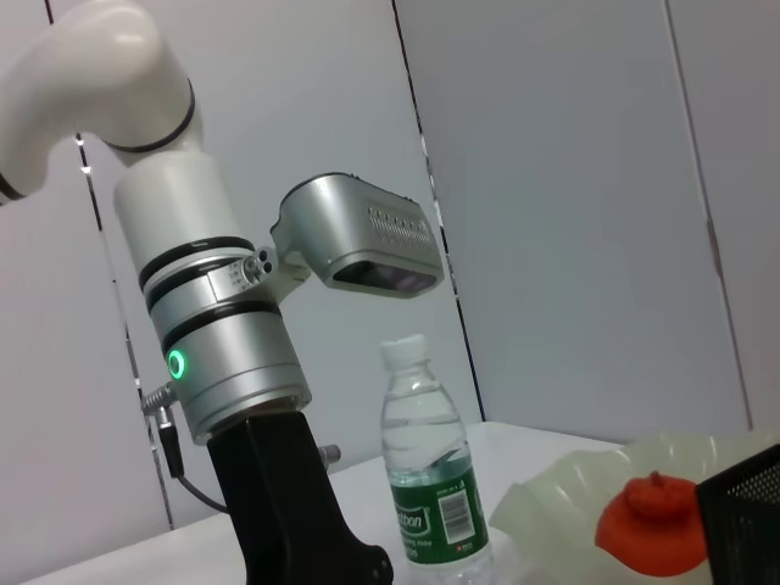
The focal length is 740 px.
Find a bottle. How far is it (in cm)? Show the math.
Position in the image: (427, 451)
Edge pixels: (387, 474), (469, 456)
Size in the image = √((469 - 387)² + (474 - 456)²) = 84 px
Actual size ≈ 5.8 cm
Depth = focal length × actual size / size in the image = 740 × 5.8 / 84 = 51.1 cm
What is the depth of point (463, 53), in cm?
85.2
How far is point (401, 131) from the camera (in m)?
0.959
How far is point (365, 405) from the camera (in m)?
0.928
